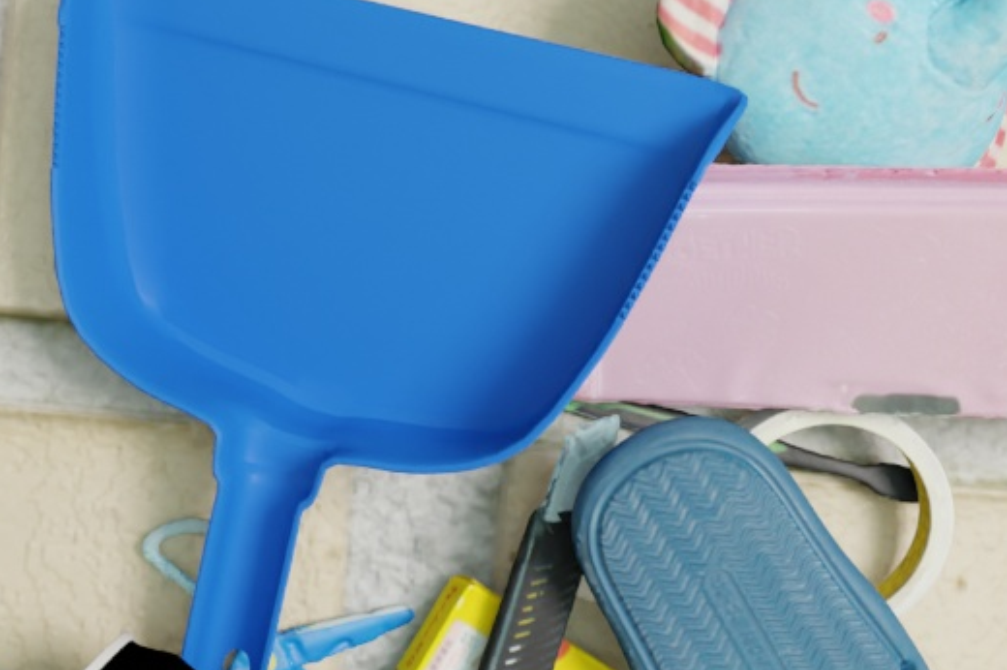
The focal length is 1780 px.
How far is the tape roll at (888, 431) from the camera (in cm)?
67.9
